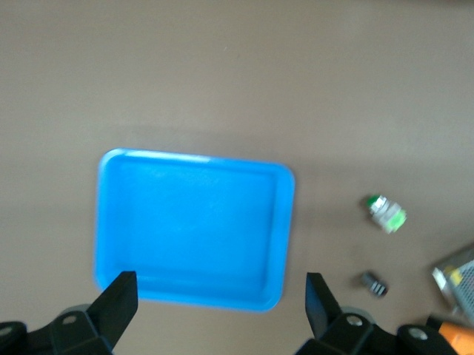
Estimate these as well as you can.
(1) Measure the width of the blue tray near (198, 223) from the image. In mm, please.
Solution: ~331 millimeters
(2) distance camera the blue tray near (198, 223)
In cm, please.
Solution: ~52 centimeters
